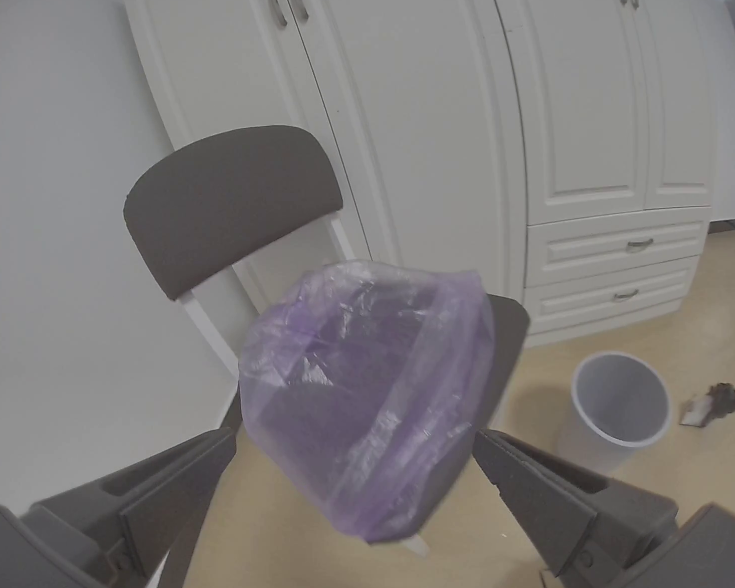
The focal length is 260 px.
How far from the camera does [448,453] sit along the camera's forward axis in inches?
8.80

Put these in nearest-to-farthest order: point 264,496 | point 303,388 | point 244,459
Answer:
point 303,388, point 264,496, point 244,459

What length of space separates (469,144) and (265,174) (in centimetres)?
41.4

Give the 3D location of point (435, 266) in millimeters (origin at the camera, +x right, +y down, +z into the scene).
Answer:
(175, -70, 656)

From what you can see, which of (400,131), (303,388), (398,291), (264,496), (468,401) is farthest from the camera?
(264,496)

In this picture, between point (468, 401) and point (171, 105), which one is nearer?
point (468, 401)

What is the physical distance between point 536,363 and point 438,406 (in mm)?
716

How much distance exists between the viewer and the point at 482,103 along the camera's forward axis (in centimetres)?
44.1

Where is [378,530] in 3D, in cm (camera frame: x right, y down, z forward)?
(1.1, 18.7, 15.9)

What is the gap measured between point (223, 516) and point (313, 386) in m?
0.690

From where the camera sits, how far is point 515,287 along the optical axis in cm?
67.6

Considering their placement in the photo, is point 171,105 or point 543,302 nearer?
point 171,105

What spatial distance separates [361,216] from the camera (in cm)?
59.8

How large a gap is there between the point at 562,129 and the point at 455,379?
0.603m

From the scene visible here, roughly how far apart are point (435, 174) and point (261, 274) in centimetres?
52.3

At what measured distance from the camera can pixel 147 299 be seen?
587 millimetres

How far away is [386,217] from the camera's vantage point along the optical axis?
59.7 cm

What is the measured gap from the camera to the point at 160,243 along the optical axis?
0.300 metres

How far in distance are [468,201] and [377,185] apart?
0.693ft

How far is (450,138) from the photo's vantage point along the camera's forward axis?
0.488 meters

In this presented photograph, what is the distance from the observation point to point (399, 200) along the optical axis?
57.2 centimetres

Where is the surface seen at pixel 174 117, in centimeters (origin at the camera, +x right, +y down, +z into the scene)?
(-46.2, -44.0, 46.1)

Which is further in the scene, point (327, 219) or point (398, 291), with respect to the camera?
point (327, 219)
